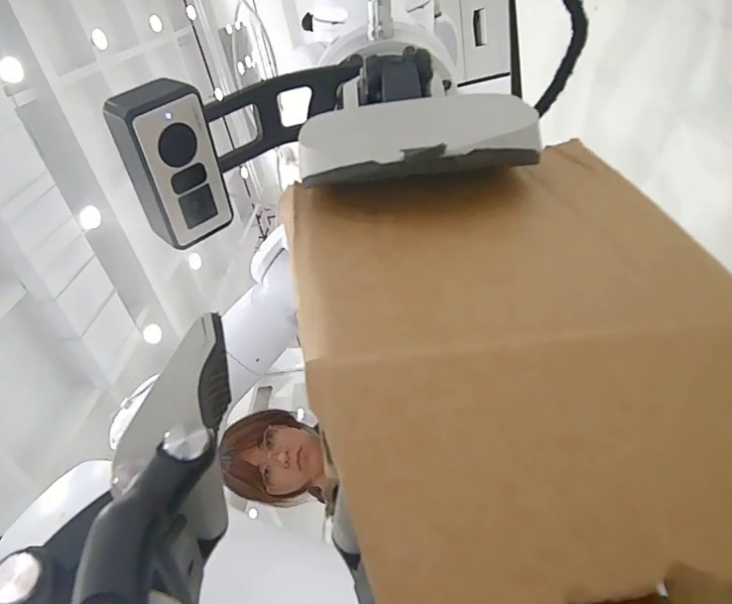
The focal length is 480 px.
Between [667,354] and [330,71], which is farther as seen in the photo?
[330,71]

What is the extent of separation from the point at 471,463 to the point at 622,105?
14.56 inches

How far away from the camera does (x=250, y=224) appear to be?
262.94 inches

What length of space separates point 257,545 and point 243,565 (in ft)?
0.083

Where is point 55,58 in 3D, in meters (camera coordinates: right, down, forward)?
(-2.866, -2.291, 3.971)

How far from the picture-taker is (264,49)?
5834 mm

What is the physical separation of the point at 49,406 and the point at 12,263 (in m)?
1.365

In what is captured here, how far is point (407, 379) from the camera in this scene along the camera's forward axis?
0.225 feet

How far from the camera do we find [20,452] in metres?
3.717

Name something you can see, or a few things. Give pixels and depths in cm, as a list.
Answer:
- carton (543, 392): 6.9 cm

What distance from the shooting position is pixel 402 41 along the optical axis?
0.742ft

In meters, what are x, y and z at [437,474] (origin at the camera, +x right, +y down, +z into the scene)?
(0.010, 0.023, 0.066)

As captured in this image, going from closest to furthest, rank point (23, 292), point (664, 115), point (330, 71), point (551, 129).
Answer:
point (330, 71)
point (664, 115)
point (551, 129)
point (23, 292)

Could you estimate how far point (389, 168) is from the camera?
100mm

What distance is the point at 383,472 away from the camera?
65mm

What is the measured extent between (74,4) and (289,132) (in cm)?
562.0

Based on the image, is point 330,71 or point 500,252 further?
point 330,71

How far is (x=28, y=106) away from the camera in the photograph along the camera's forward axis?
3977 millimetres
